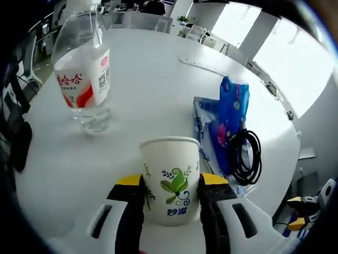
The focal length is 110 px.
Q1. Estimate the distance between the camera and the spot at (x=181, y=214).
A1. In camera coordinates, the spot at (x=181, y=214) has a depth of 7.3 cm.

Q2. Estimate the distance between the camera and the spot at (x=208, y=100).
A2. In camera coordinates, the spot at (x=208, y=100) has a depth of 21.9 cm.

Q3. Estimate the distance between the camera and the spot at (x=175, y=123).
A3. In camera coordinates, the spot at (x=175, y=123) has a depth of 19.2 cm.

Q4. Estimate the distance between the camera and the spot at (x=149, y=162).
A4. In camera coordinates, the spot at (x=149, y=162) has a depth of 8.7 cm.

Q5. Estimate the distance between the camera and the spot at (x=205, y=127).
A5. In camera coordinates, the spot at (x=205, y=127) has a depth of 19.7 cm.

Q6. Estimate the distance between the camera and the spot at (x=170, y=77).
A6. In camera coordinates, the spot at (x=170, y=77) has a depth of 26.9 cm.

